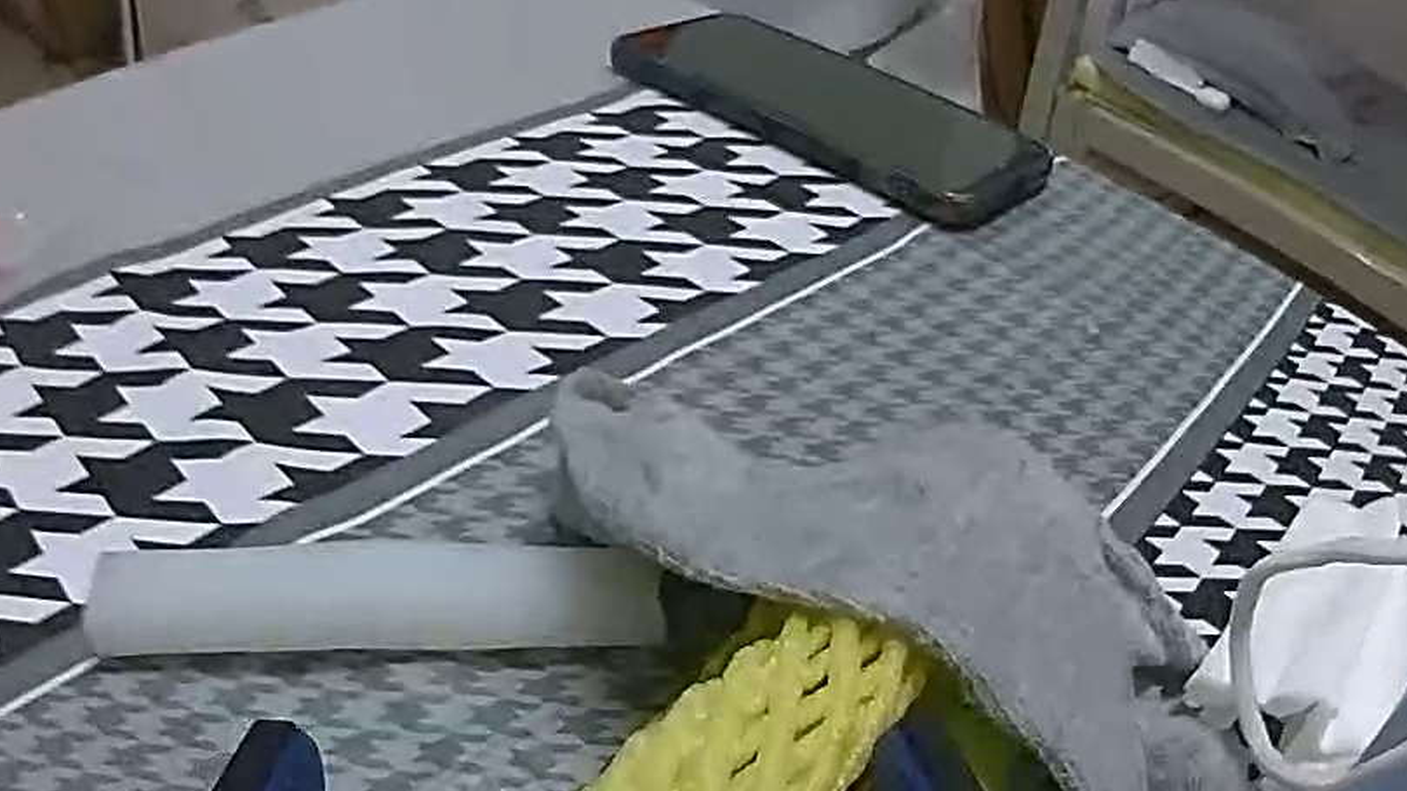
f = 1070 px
**Question:** Pulling a string tight with the white foam strip at pixel column 376, row 604 as the anchor and the grey sock at pixel column 898, row 551 as the far end, which way does it stretch in the image, left or right?
**Answer:** right

**Question:** In a copy of this image mirrored top-to-bottom, is the black phone at pixel column 826, row 117 to the left or right of the white foam strip at pixel column 376, row 604?
**Answer:** right

**Question:** By the rule that equal-sized things look smaller with distance, which of two equal-sized objects at these positions would seem largest, the white foam strip at pixel column 376, row 604 or the black phone at pixel column 826, row 117?
**Answer:** the white foam strip

**Question:** If the photo is revealed on screen with a downward wipe, which of the black phone at pixel column 826, row 117 or the grey sock at pixel column 898, row 551 shows up first?
**Answer:** the black phone

